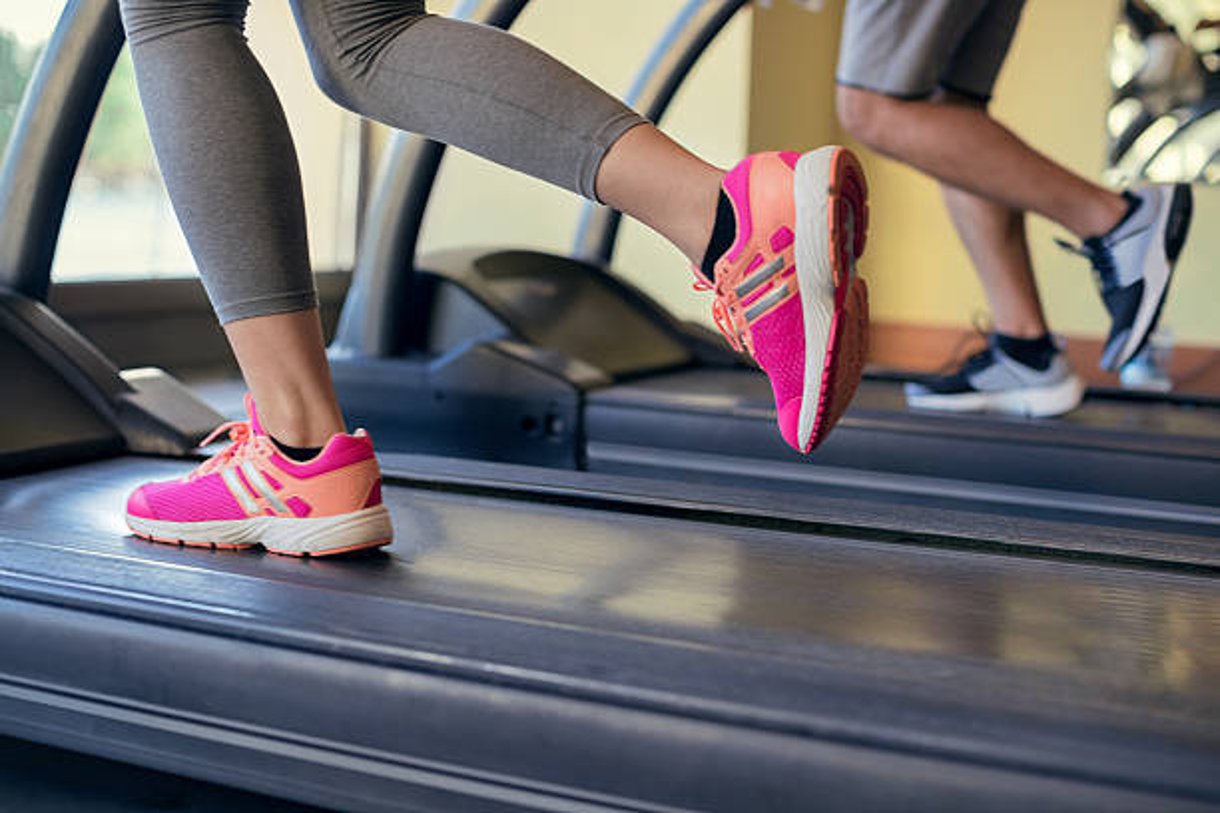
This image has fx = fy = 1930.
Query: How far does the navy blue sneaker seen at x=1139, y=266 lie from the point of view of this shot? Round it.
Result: Around 2.7 metres.
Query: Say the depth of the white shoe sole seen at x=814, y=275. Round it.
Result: 1.7 metres, roughly.
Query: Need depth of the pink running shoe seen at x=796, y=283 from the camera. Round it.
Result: Depth: 1.7 metres.
